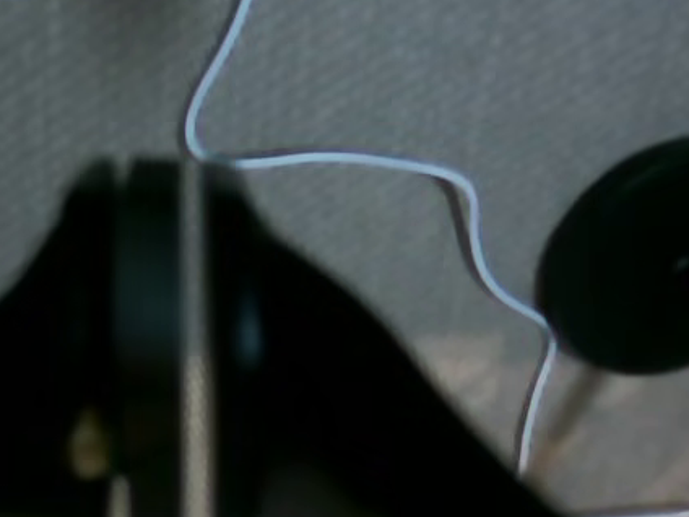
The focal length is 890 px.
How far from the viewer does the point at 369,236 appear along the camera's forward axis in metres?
0.647

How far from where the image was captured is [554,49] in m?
0.617

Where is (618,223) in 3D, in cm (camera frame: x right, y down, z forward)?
(19.0, -2.4, 68.4)

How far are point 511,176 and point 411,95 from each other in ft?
0.333

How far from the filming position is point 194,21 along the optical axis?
537 millimetres

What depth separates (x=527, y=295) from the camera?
706mm

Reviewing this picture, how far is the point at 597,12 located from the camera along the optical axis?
0.613 meters

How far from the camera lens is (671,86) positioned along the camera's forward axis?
657mm

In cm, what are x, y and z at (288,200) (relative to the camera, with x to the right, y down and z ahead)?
(-4.1, -3.9, 61.2)

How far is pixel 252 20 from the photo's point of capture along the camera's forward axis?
546 mm

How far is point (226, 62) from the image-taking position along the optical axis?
55.3 cm

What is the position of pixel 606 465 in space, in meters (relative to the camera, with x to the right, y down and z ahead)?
(0.222, 0.182, 0.823)

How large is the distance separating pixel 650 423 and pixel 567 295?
183 mm

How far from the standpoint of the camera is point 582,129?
0.652 meters
